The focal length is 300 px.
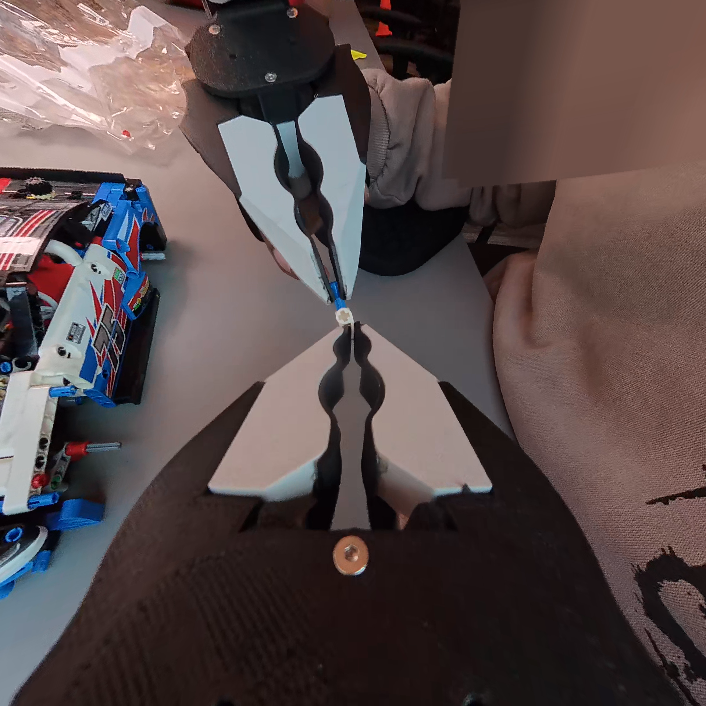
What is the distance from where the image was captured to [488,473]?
0.068 metres

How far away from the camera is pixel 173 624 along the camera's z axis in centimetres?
4.3

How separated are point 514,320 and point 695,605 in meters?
0.179

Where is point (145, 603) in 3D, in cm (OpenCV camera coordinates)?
(-3.1, 3.8, 4.5)

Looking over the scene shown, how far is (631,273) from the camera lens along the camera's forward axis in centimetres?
16.3

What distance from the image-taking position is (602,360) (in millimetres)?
174

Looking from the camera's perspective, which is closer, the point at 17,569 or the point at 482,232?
the point at 17,569

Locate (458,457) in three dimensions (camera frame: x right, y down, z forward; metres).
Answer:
(0.026, 0.025, 0.072)

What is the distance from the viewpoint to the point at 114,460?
6.52 inches

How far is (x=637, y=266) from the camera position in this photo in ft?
0.527

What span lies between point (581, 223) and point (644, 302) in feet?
0.220

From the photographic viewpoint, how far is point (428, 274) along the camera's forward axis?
30.2 cm

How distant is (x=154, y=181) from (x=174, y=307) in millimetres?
194

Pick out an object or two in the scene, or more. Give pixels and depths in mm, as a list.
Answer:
- grey table [229,267]: 266 mm
- white connector [345,317]: 137 mm
- blue pin [338,296]: 140 mm

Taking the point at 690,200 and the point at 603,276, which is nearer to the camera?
the point at 690,200

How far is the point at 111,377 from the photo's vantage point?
0.585ft

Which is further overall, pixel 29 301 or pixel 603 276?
pixel 603 276

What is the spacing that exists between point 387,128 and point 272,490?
0.285 m
